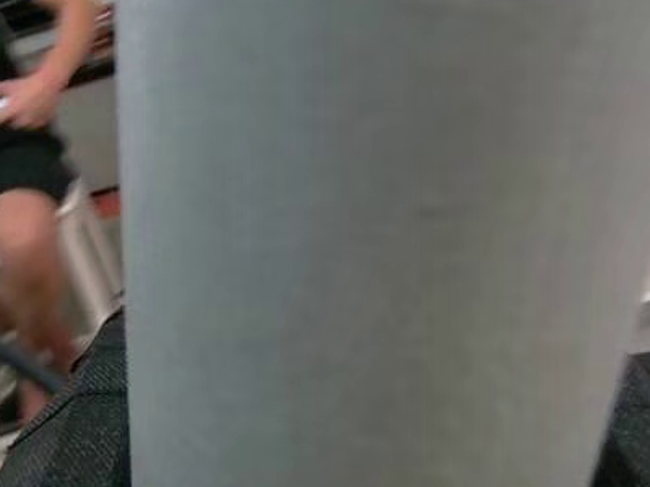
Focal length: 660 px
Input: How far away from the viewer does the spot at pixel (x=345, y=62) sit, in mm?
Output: ~42 mm
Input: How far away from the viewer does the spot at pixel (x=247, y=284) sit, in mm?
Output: ~49 mm
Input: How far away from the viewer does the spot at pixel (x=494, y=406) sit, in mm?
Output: ~52 mm
